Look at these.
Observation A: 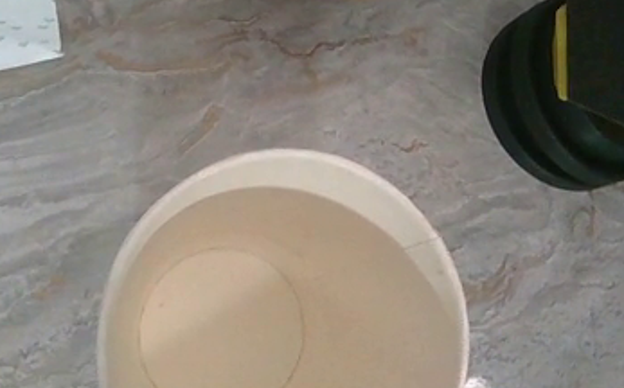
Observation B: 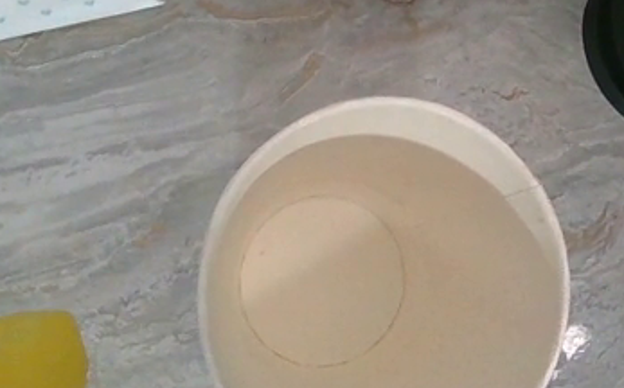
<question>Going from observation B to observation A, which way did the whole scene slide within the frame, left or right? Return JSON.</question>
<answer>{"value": "left"}</answer>
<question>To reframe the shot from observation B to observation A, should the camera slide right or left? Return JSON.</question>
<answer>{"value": "right"}</answer>
